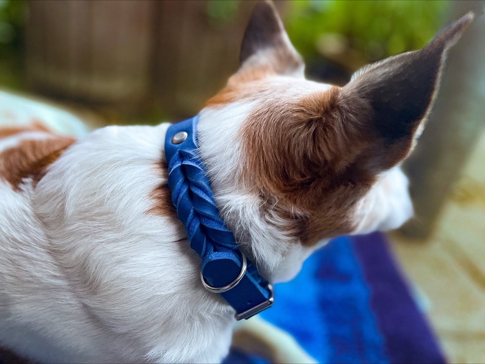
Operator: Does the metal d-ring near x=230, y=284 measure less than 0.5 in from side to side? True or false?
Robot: false
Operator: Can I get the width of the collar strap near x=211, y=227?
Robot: about 2.2 cm
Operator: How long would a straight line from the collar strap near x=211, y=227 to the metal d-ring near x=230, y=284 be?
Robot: about 3.7 cm
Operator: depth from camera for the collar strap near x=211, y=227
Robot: about 35.9 cm
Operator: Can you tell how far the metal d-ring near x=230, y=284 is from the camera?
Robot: about 36.6 cm
